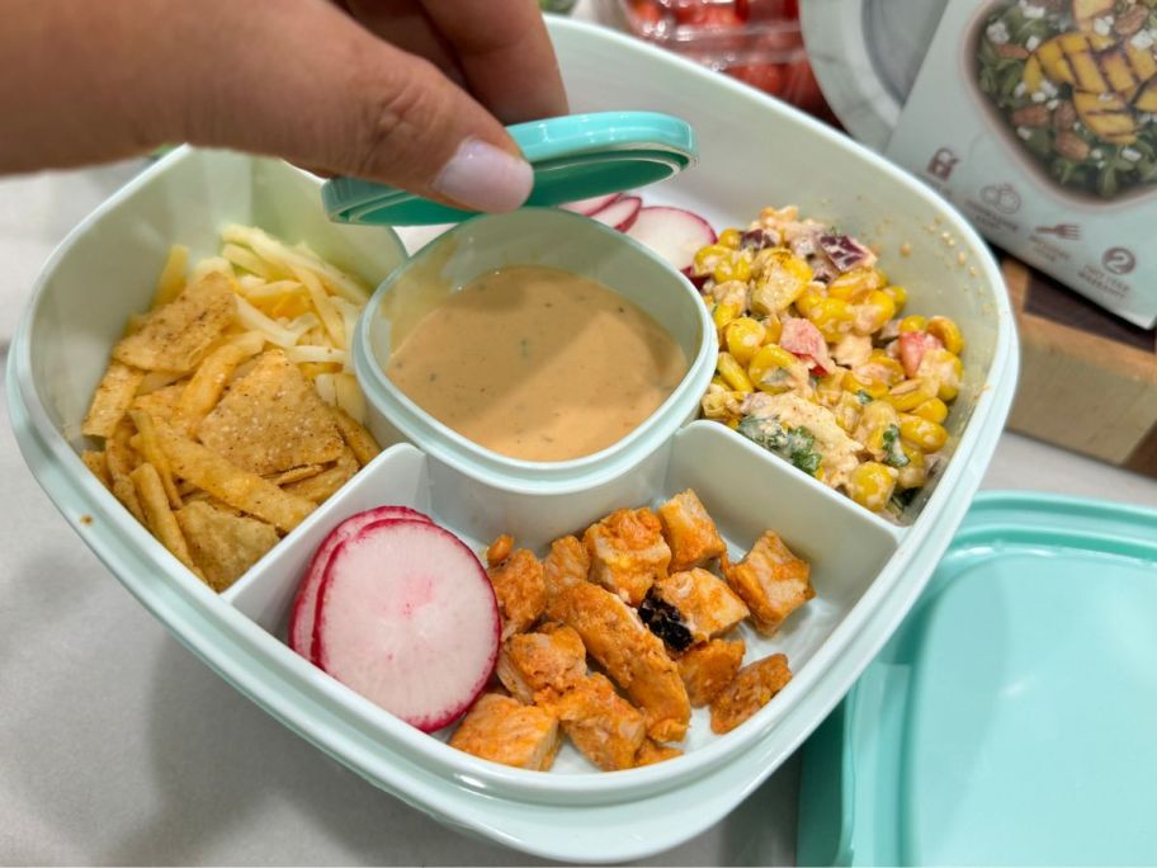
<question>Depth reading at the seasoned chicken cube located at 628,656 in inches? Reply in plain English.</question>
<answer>Somewhere near 9.3 in.</answer>
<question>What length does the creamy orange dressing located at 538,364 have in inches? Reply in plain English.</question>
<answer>That's around 2.4 in.</answer>
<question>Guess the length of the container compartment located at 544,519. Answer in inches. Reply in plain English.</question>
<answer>around 5.0 in</answer>
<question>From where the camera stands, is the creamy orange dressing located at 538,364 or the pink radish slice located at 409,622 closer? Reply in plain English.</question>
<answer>The pink radish slice.</answer>
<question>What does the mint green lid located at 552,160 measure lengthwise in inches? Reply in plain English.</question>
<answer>I make the mint green lid located at 552,160 about 2.6 in.</answer>
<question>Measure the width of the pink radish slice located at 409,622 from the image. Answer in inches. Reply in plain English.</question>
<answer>1.5 in or so.</answer>
